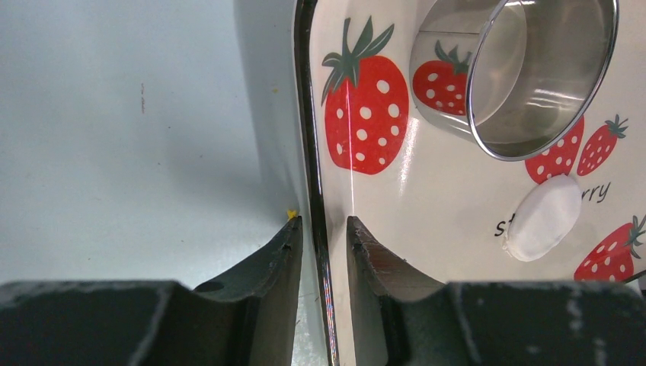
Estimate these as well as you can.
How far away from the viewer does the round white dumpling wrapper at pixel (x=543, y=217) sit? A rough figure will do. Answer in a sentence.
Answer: The z-distance from the camera to the round white dumpling wrapper at pixel (x=543, y=217) is 21 cm.
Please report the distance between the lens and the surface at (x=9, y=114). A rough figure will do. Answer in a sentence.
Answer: Along the camera's viewing axis, the surface at (x=9, y=114) is 10 cm out.
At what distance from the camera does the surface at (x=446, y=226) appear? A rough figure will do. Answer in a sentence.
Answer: From the viewpoint of this photo, the surface at (x=446, y=226) is 19 cm away.
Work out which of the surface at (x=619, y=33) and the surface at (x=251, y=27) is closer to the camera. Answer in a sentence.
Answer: Between the surface at (x=619, y=33) and the surface at (x=251, y=27), the lens is nearest to the surface at (x=251, y=27).
